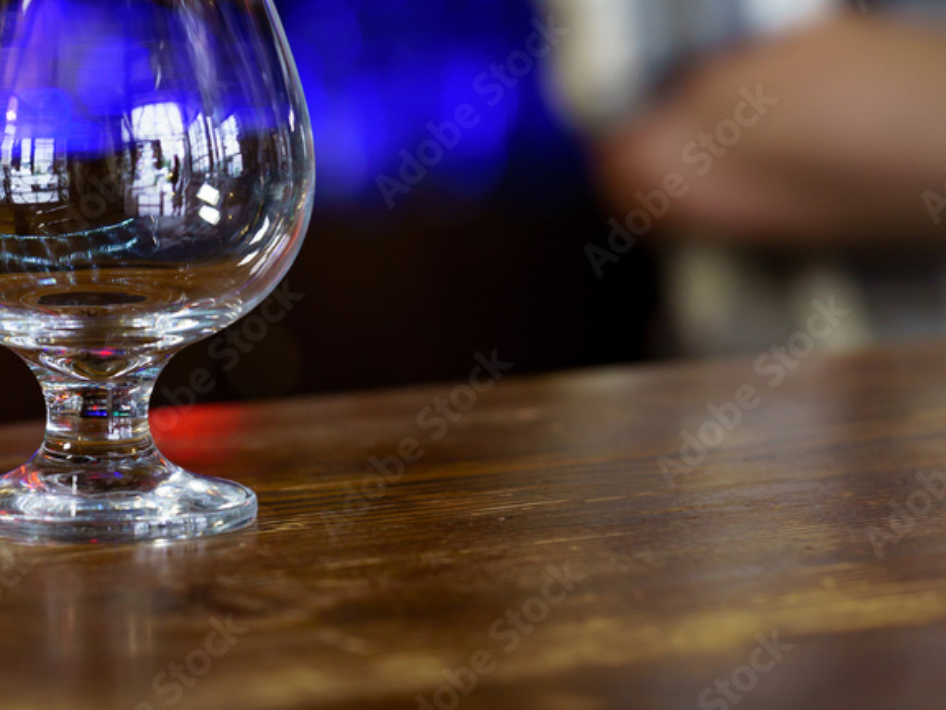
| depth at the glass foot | 52.8 cm |
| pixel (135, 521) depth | 52.2 cm |
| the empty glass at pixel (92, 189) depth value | 51.2 cm |
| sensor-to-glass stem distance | 55.2 cm |
